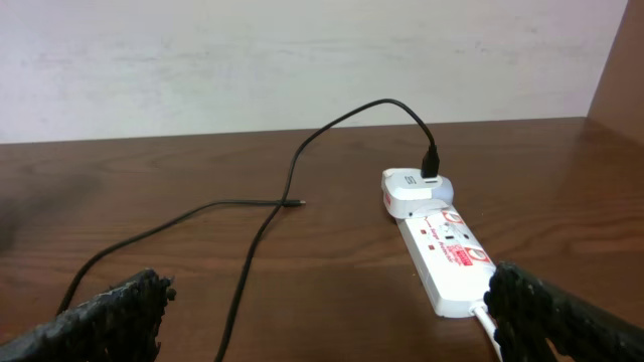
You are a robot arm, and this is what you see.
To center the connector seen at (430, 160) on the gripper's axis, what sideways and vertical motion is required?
right by 0.115 metres, down by 0.053 metres
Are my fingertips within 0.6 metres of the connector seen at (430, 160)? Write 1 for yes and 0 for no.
1
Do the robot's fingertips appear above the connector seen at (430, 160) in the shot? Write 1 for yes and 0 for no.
0
